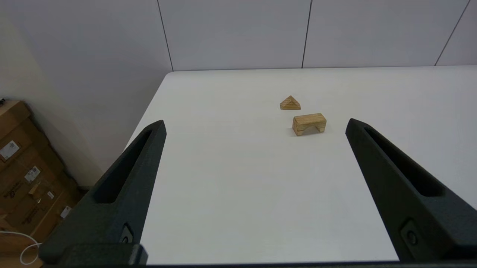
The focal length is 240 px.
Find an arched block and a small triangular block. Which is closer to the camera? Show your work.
Arched block: pixel (309, 124), depth ≈ 47.3 cm
Small triangular block: pixel (290, 103), depth ≈ 55.8 cm
Compare the depths: 47.3 < 55.8
Answer: arched block
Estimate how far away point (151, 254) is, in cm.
31.5
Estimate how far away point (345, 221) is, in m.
0.344
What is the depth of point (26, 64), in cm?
76.6
